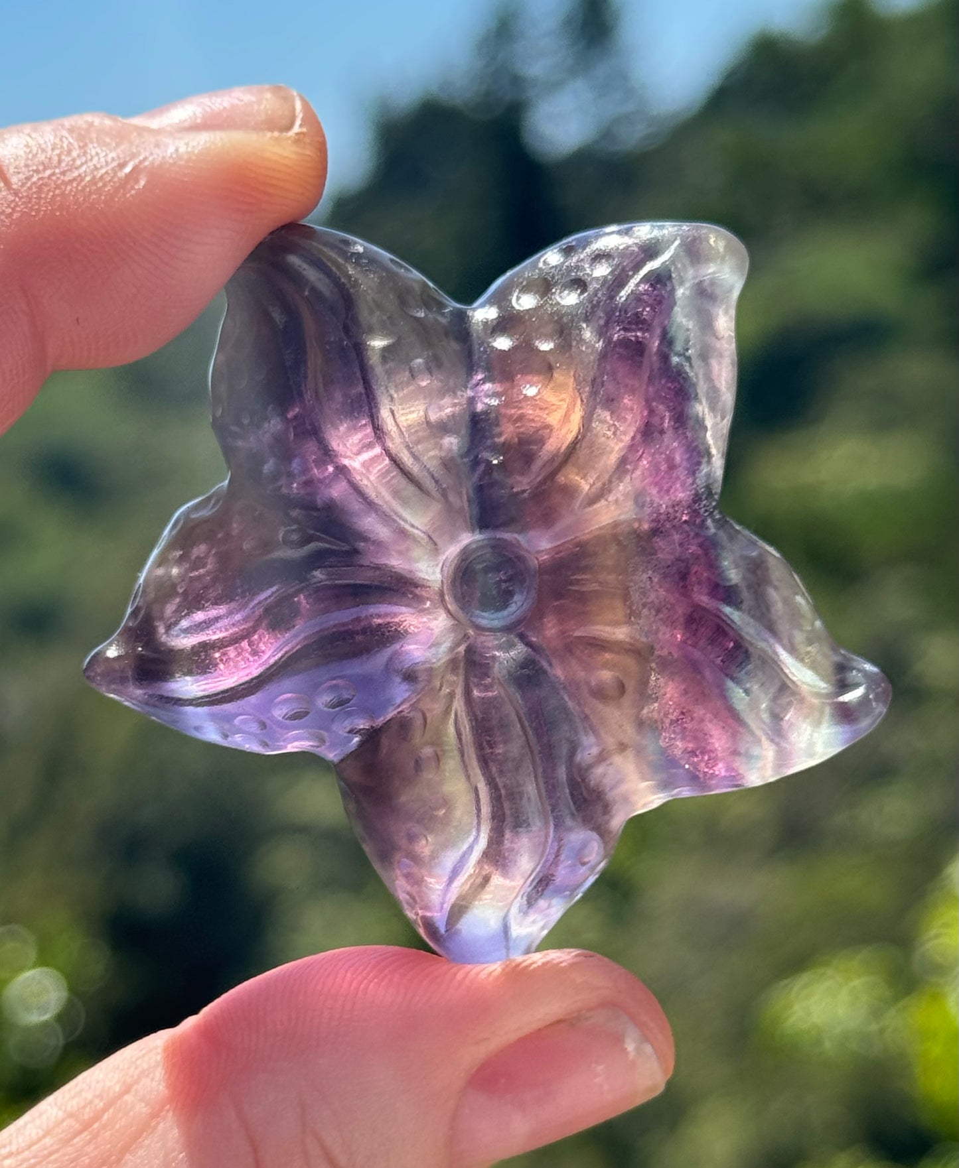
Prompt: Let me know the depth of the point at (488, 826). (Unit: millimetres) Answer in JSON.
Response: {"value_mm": 142}

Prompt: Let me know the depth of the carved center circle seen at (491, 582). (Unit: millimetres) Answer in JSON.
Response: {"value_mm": 141}

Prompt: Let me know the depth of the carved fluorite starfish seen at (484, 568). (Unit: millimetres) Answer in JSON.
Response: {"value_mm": 142}

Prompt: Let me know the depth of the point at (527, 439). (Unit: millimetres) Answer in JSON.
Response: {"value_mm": 142}

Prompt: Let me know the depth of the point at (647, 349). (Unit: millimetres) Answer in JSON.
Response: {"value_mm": 140}

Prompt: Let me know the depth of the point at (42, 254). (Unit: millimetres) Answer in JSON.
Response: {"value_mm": 148}

